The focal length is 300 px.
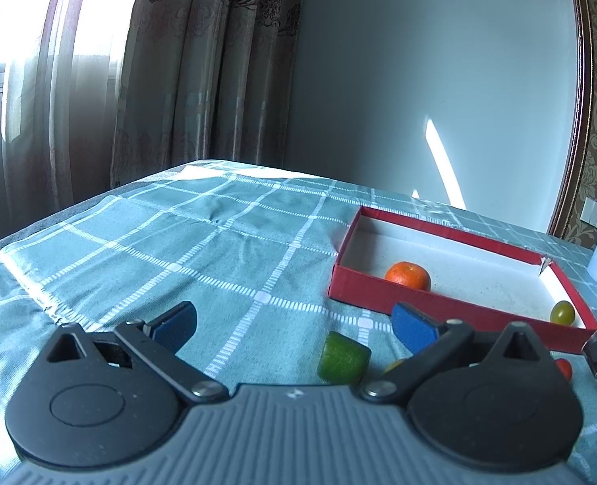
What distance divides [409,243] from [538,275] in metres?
0.227

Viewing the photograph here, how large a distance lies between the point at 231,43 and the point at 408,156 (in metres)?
0.805

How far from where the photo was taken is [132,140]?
0.752 metres

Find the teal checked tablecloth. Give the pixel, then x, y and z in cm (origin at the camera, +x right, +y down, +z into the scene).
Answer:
[176, 251], at (-12.6, 1.0, 28.9)

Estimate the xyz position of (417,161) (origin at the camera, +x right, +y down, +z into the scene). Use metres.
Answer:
(0.481, -0.324, 1.100)

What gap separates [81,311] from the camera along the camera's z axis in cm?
17.8

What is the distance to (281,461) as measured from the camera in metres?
0.042

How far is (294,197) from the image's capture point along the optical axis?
19.56 inches

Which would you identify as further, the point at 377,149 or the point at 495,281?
the point at 377,149

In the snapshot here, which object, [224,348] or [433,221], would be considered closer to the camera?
[224,348]

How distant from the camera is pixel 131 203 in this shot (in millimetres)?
368

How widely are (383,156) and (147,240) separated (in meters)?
1.071

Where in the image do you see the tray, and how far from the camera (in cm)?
(383, 290), 23.6 cm

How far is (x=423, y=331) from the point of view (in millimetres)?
106

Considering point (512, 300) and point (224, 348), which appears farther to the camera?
point (512, 300)

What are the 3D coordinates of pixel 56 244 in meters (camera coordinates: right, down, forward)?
(-0.272, 0.005, 0.252)

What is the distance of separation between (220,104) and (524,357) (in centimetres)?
106.6

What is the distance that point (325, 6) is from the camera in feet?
3.366

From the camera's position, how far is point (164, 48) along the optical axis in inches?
26.54
